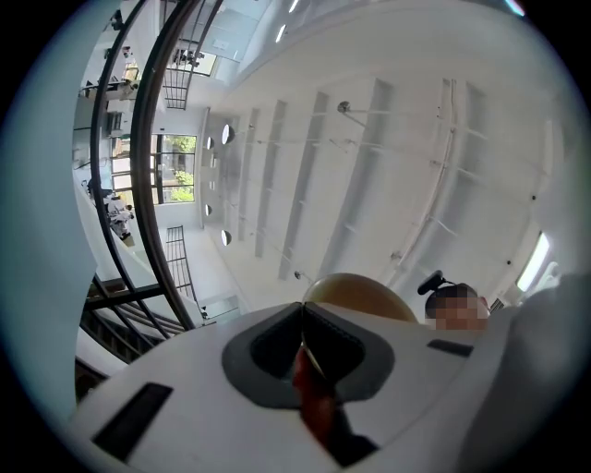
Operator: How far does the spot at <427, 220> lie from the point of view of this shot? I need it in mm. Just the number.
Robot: 1470
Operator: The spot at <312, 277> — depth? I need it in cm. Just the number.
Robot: 354.0
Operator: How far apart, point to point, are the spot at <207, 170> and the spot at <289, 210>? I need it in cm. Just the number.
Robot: 452.8
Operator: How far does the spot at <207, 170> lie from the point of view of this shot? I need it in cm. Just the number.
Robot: 518.6
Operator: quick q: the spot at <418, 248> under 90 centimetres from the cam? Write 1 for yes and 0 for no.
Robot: 0
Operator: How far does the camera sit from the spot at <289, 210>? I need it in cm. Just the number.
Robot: 385.9
